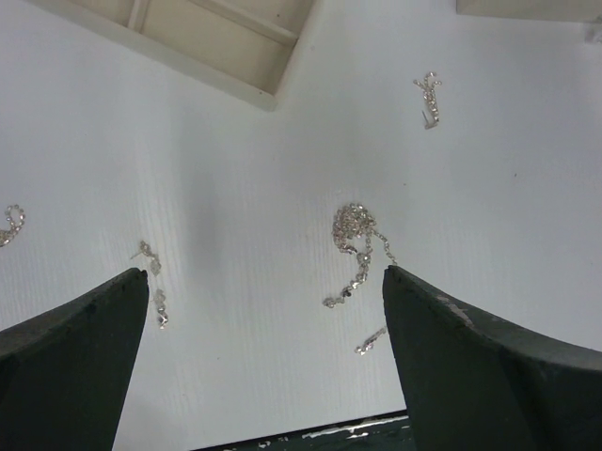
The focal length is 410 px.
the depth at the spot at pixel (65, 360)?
8.4 centimetres
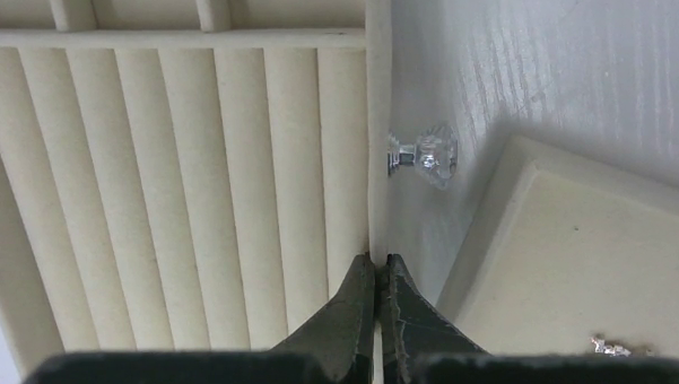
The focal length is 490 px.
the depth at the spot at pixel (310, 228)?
16.1 centimetres
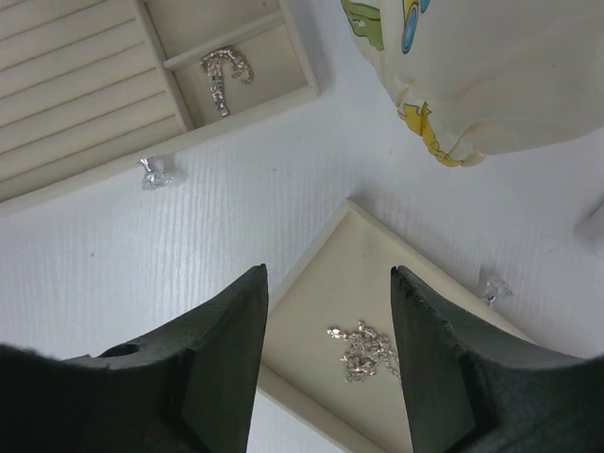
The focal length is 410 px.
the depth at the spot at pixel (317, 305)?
27.7 centimetres
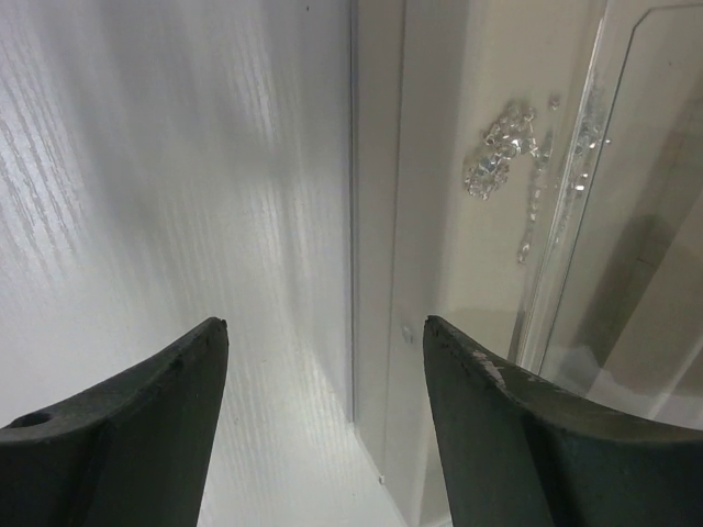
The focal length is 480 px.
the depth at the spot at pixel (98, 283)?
17.0 centimetres
